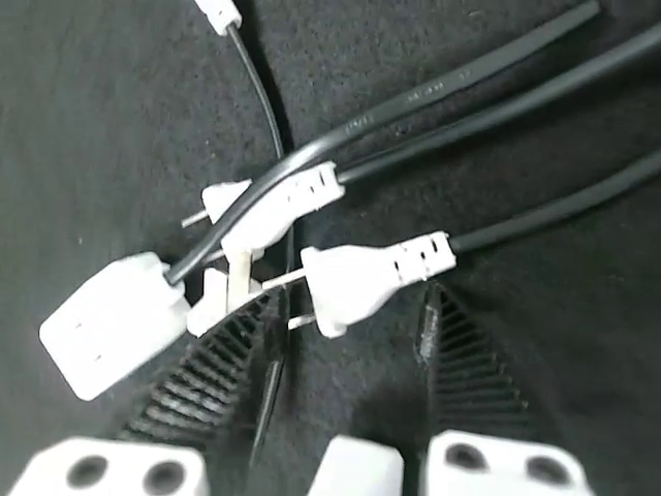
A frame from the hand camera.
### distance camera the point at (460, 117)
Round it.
About 12cm

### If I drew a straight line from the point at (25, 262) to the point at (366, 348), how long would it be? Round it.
About 14cm

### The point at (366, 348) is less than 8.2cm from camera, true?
No

